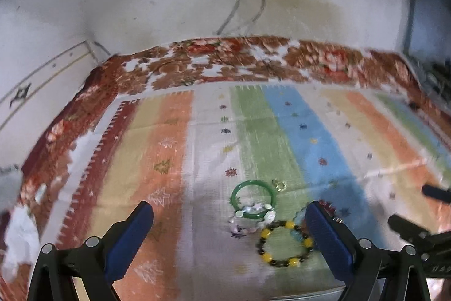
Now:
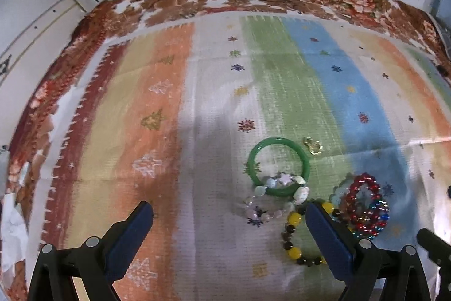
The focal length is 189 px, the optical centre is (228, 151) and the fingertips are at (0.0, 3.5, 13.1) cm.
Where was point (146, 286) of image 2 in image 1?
[153, 281]
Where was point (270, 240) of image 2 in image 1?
[248, 248]
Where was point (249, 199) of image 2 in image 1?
[231, 218]
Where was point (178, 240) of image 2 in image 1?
[180, 247]
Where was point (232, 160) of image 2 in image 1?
[221, 195]
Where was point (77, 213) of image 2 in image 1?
[94, 229]
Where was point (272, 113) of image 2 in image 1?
[250, 163]
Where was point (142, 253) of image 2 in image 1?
[152, 257]
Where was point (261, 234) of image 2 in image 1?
[241, 243]
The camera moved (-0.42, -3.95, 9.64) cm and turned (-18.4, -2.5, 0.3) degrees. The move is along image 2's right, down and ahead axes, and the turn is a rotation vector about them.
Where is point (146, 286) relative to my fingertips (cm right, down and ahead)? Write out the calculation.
Match in image 1: (153, 281)
Lens distortion: large, but it has little effect on this depth
With the camera's turn undone = (153, 281) rotated by (18.4, 2.5, -0.3) degrees = (173, 205)
Disparity in y = 205 - 286 = -81 px
Pixels from centre = 205 - 151 = 54 px
Depth = (focal length * move down - pixels from centre * move ahead) / disparity = (189 * (-3.95) - 54 * 9.64) / (-81) = (-746.55 - 520.56) / (-81) = -1267.11 / (-81) = 15.6 cm
Right of the camera ~ -9.1 cm
Down from the camera ~ 15.0 cm
From the fingertips = (right, down, depth) - fingertips = (-9.1, 15.0, 15.6) - (0.0, 3.5, 13.1) = (-9.1, 11.5, 2.5) cm
Is that point where the fingertips would close? no
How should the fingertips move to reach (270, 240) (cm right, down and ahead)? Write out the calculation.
Match in image 1: (248, 248)
Lens distortion: large, but it has little effect on this depth
With the camera's turn undone = (248, 248) rotated by (18.4, 2.5, -0.3) degrees = (254, 180)
Disparity in y = 180 - 240 = -60 px
Pixels from centre = 180 - 151 = 29 px
Depth = (focal length * move down - pixels from centre * move ahead) / disparity = (189 * (-3.95) - 29 * 9.64) / (-60) = (-746.55 - 279.56) / (-60) = -1026.11 / (-60) = 17.1 cm
Right of the camera ~ 4.2 cm
Down from the camera ~ 8.8 cm
From the fingertips = (right, down, depth) - fingertips = (4.2, 8.8, 17.1) - (0.0, 3.5, 13.1) = (4.2, 5.3, 4.0) cm
Is that point where the fingertips would close? no
